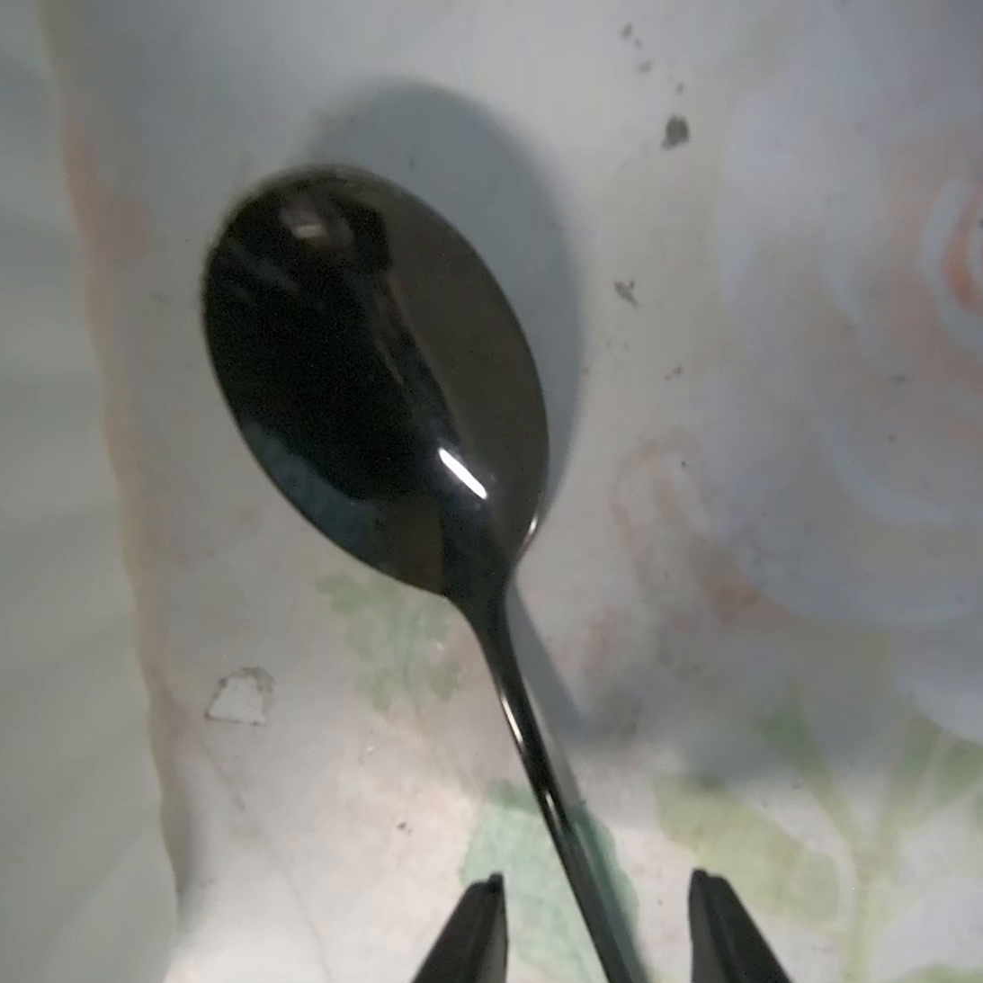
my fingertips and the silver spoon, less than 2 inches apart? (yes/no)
no
